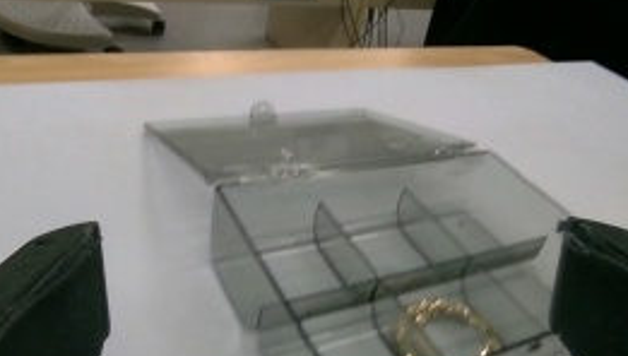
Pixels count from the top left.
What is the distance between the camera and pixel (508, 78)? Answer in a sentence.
It's roughly 589mm from the lens.
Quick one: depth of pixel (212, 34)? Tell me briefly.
Depth: 2165mm.
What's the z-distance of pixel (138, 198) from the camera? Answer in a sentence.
It's roughly 291mm from the lens.
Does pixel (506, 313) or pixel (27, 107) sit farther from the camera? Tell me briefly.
Farther: pixel (27, 107)
